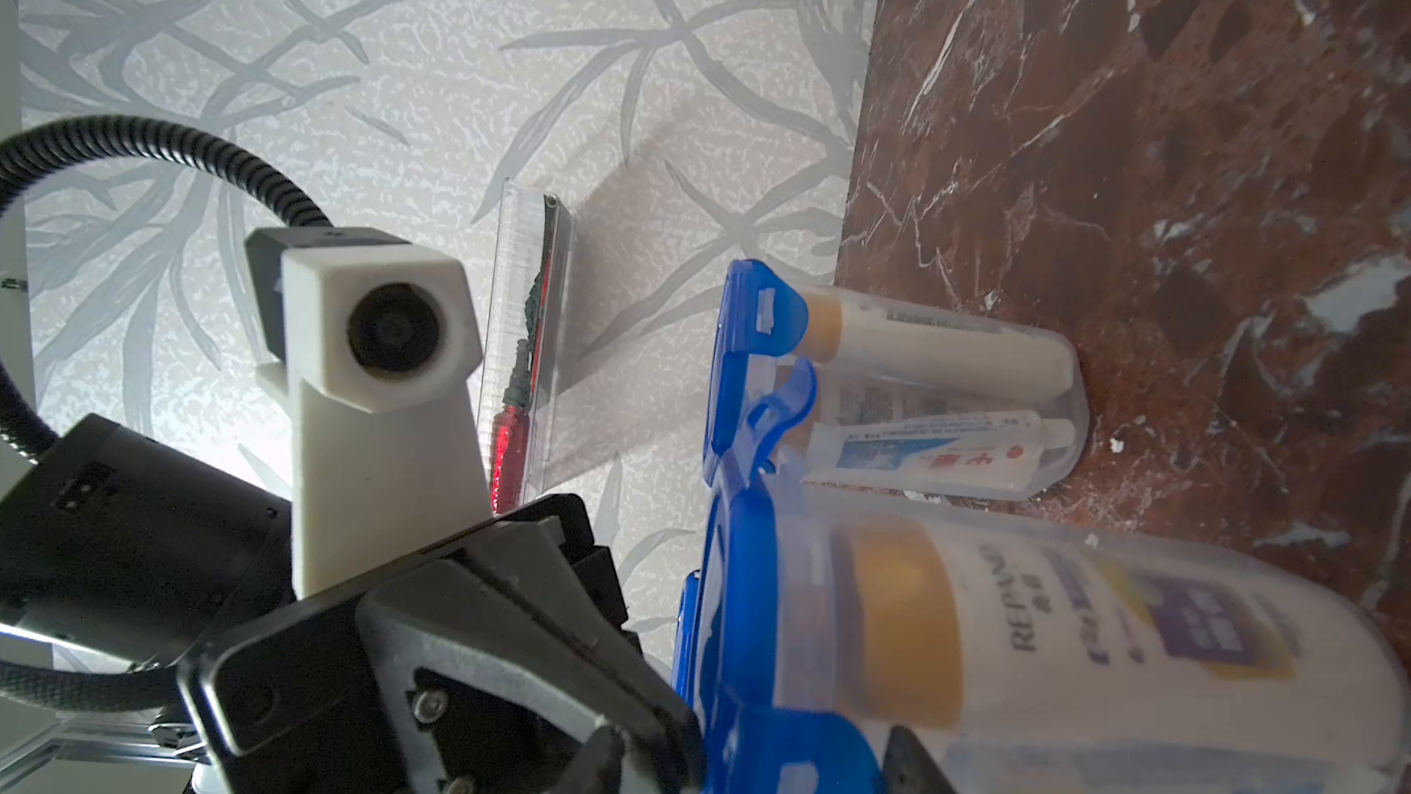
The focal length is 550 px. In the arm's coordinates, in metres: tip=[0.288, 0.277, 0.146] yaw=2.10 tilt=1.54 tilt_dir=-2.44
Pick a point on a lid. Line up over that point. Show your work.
Lid: pixel (733, 609)
Where the gripper would land: (1035, 778)
Error right in the image ~ 0.017 m (measured parallel to the ground, though from here the point appears left of the landing spot)
Error up in the image ~ 0.013 m
Image right, in the arm's axes = (cos(yaw), sin(yaw)) = (cos(2.10), sin(2.10)) = (-0.505, 0.863)
Image up, in the arm's axes = (-sin(yaw), cos(yaw)) = (-0.863, -0.505)
Move = error right * image right + error up * image up = 0.017 * (-0.505, 0.863) + 0.013 * (-0.863, -0.505) = (-0.020, 0.008) m
Target = tip + move = (0.288, 0.277) + (-0.020, 0.008) = (0.268, 0.285) m
Length of the move = sqrt((-0.020)**2 + 0.008**2) = 0.022 m
Already lined up (within 0.02 m)? 0.022 >= 0.02, so no
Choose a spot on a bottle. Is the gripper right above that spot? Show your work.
Bottle: pixel (1128, 646)
Where the gripper would land: (1035, 778)
Error right in the image ~ 0.016 m
Error up in the image ~ 0.017 m
Image right, in the arm's axes = (cos(yaw), sin(yaw)) = (cos(2.10), sin(2.10)) = (-0.505, 0.863)
Image up, in the arm's axes = (-sin(yaw), cos(yaw)) = (-0.863, -0.505)
Move = error right * image right + error up * image up = 0.016 * (-0.505, 0.863) + 0.017 * (-0.863, -0.505) = (-0.023, 0.005) m
Target = tip + move = (0.288, 0.277) + (-0.023, 0.005) = (0.265, 0.282) m
Length of the move = sqrt((-0.023)**2 + 0.005**2) = 0.024 m
Lined up (within 0.02 m)? 0.024 >= 0.02, so no
